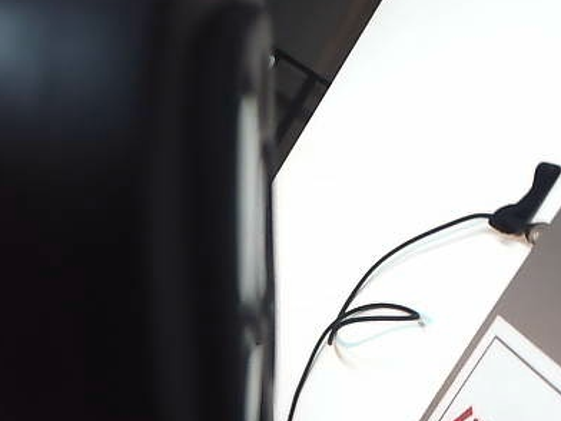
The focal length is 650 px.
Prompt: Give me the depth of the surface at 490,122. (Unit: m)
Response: 0.454

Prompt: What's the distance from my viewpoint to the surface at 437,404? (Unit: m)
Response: 0.331

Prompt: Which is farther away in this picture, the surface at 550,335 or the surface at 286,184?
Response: surface at 286,184

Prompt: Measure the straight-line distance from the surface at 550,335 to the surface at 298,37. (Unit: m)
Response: 3.384

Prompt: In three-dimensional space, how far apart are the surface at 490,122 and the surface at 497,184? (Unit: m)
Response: 0.062

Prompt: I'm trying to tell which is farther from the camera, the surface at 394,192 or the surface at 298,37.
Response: surface at 298,37

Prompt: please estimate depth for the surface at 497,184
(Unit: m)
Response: 0.412

